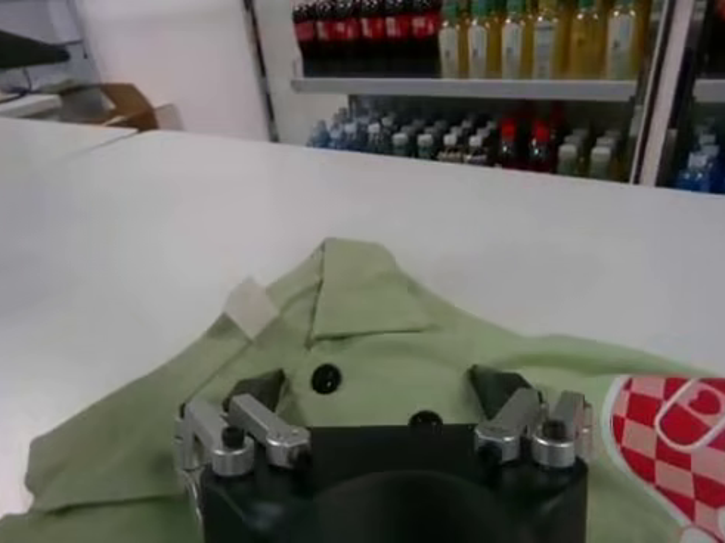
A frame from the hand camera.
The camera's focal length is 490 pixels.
Which is farther away in this picture, the surface at (217,223) or the surface at (118,402)?
The surface at (217,223) is more distant.
Which is farther away in this picture, the surface at (635,323) or the surface at (211,99)?
The surface at (211,99) is more distant.
Which is farther away in this picture, the surface at (671,359) or the surface at (496,133)?
The surface at (496,133) is more distant.
What's the distance to the surface at (399,413) from the camera position, in cm?
About 21.9 cm from the camera.
What distance separates the surface at (635,323) from the surface at (496,133), in cm?
roughly 110.5 cm
